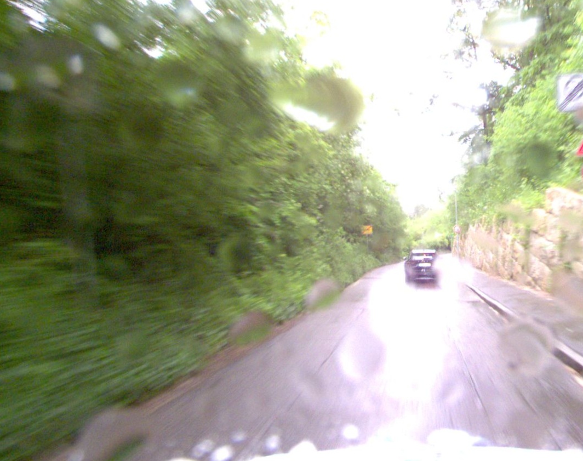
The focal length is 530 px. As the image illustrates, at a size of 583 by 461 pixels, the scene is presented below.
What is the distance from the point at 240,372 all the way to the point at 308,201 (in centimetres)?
1049

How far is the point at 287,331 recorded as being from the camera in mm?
10013

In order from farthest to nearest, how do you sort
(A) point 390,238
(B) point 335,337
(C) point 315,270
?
(A) point 390,238, (C) point 315,270, (B) point 335,337

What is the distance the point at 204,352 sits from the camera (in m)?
7.72

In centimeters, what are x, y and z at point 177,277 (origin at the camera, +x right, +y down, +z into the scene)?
(-176, 79, 955)

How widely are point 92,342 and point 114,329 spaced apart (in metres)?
0.78

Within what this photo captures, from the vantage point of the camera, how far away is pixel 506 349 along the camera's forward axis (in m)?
7.49

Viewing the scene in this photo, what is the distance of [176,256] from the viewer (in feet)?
33.1

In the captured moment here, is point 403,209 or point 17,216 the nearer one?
point 17,216

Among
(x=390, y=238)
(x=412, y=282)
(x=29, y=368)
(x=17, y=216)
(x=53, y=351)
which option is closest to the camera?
(x=29, y=368)

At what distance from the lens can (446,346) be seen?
26.6ft

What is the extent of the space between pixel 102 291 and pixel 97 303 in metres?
0.34

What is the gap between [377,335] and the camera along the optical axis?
9.34m

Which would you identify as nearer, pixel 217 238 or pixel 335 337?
pixel 335 337

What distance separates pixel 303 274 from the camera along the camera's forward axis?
15441 mm

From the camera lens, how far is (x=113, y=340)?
5865 millimetres

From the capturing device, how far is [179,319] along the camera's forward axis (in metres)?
8.02

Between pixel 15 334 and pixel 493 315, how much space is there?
30.9 feet

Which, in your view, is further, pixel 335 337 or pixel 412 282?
pixel 412 282

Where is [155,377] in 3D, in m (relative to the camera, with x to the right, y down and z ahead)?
(-1.34, 1.53, 6.04)

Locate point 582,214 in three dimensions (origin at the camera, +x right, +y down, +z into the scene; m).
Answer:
(6.48, -0.38, 10.74)

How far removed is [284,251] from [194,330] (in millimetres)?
7606

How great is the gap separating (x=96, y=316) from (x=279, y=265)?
8647 mm
